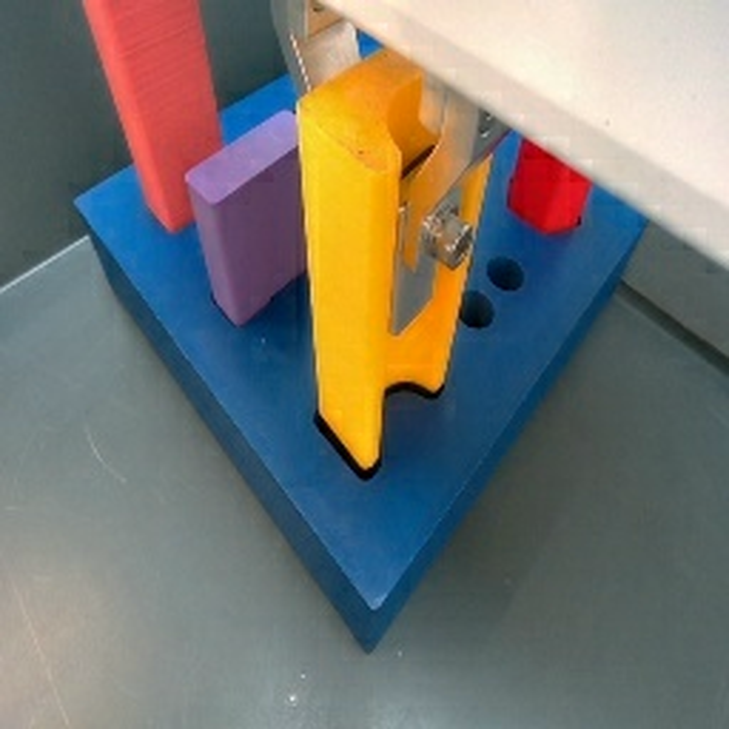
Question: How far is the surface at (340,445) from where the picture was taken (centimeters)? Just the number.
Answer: 17.4

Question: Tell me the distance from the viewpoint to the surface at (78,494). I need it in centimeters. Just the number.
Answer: 21.4

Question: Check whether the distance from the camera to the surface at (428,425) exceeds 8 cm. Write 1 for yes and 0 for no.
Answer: 1

